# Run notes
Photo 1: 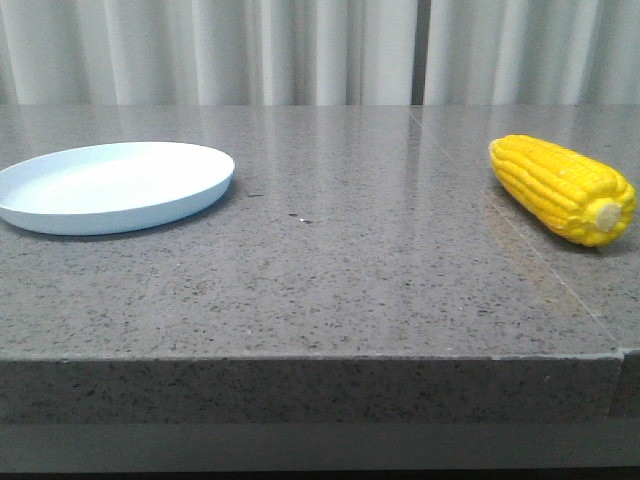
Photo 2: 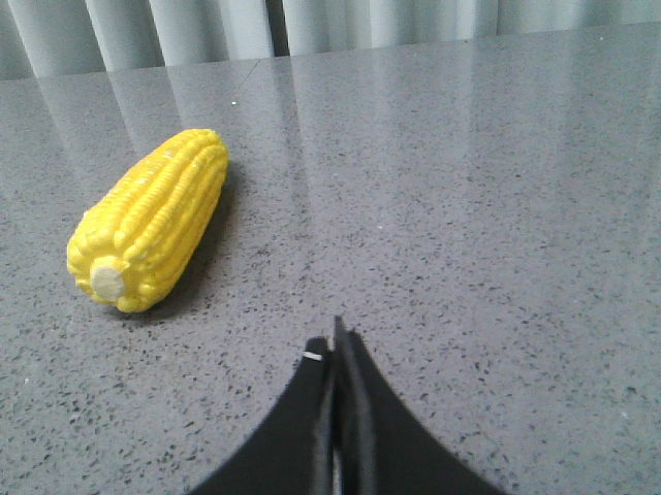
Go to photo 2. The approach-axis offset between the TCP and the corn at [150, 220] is 11.7 cm.
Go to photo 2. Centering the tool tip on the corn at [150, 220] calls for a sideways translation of 8.3 cm left.
